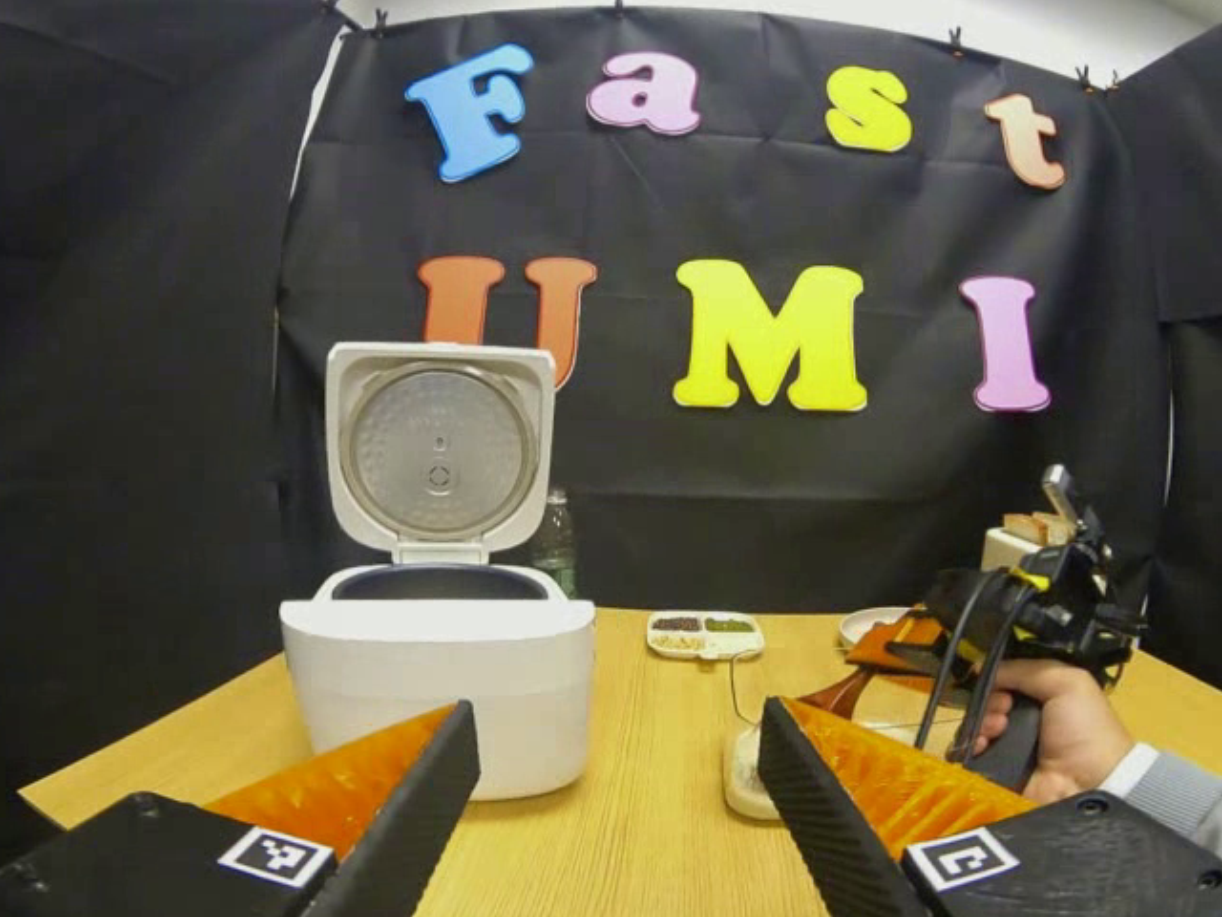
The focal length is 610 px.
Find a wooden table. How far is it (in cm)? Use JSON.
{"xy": [610, 895], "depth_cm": 27.3}
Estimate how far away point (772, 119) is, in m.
0.971
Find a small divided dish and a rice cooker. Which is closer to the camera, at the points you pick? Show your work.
Small divided dish: at (705, 633), depth ~ 76.2 cm
Rice cooker: at (438, 684), depth ~ 34.2 cm
Comparison: 34.2 < 76.2
Closer: rice cooker
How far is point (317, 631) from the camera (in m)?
0.324
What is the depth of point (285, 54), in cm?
80.8
